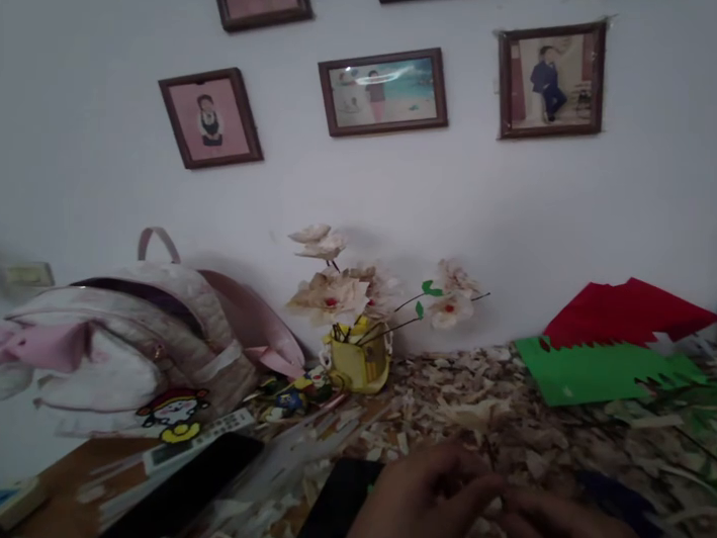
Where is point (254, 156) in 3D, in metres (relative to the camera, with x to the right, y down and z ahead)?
(-0.186, -0.274, 0.581)

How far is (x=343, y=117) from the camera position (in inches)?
19.96

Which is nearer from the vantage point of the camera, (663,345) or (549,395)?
(549,395)

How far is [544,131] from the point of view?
0.424m

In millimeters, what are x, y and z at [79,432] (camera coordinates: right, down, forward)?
(-348, 272, 521)

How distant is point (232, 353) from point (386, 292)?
34.1 cm

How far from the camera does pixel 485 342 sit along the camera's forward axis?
605 millimetres

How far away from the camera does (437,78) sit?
44.0cm

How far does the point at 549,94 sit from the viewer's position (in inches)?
15.69

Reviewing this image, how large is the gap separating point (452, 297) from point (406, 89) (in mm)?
446

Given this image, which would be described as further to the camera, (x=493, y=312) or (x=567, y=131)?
(x=493, y=312)

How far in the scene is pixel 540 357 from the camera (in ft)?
1.707

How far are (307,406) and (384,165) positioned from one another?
526 mm

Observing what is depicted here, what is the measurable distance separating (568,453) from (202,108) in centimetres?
88.6

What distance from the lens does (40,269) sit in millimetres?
824

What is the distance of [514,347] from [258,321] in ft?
1.647

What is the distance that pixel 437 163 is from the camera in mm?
493

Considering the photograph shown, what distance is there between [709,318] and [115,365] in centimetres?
88.4

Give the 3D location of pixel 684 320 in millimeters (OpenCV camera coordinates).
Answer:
(576, 126, 492)

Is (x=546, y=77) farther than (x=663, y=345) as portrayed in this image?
No

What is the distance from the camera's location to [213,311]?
1.837 ft
